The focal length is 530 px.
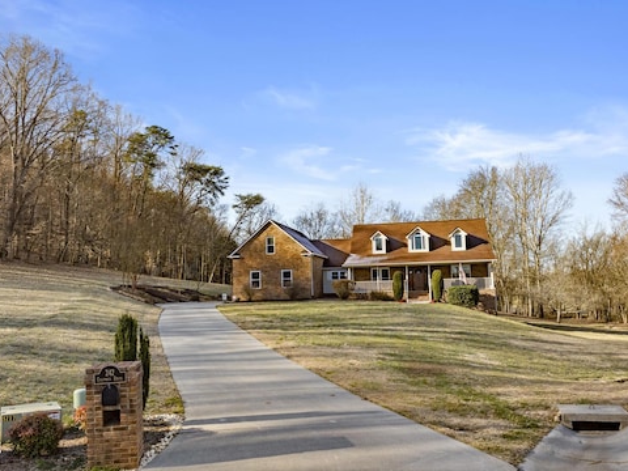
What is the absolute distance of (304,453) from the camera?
20.2ft

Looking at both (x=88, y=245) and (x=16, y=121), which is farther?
(x=88, y=245)

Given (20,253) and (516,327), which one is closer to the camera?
(516,327)

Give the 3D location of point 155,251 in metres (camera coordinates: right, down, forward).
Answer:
(-11.47, 1.18, 38.49)

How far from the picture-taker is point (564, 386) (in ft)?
36.3

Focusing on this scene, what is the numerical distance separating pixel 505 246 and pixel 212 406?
1631 inches

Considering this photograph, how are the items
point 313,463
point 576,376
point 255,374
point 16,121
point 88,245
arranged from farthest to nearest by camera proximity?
1. point 88,245
2. point 16,121
3. point 576,376
4. point 255,374
5. point 313,463

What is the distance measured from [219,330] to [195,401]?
32.1 ft

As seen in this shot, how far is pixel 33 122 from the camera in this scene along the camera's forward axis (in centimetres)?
3663

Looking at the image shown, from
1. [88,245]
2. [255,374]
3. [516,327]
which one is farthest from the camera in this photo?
[88,245]

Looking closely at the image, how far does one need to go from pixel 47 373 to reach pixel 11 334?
15.5ft

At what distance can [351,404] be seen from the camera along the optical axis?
28.1 ft

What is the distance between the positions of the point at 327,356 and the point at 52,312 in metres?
11.4

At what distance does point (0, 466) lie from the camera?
5.98 metres

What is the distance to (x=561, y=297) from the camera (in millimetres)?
40158

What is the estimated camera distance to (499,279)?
45406 mm

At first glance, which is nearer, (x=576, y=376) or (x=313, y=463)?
(x=313, y=463)

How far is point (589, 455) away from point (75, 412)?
686 centimetres

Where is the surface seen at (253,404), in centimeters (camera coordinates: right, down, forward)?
(-97, 270, 848)

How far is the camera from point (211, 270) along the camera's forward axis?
182 ft

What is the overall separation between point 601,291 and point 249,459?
135ft

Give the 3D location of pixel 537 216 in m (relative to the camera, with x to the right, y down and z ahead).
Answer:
(18.91, -1.60, 44.88)

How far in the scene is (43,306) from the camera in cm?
2051
